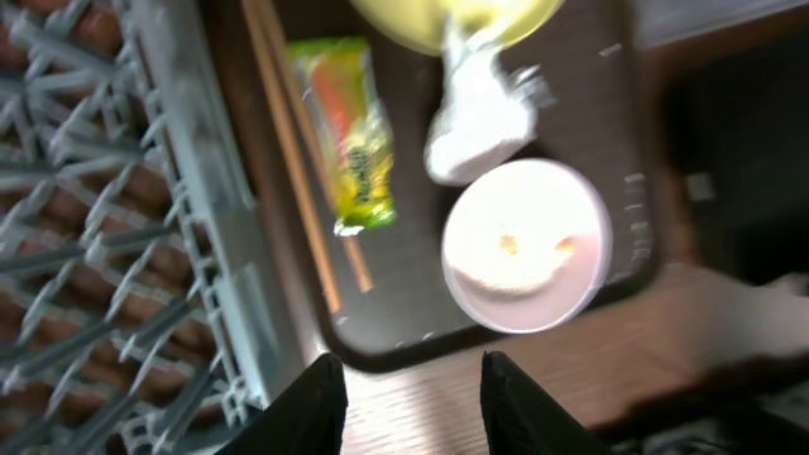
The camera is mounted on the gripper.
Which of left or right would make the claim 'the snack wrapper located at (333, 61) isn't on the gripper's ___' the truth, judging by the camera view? Right
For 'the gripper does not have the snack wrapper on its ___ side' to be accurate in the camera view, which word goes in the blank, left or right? Right
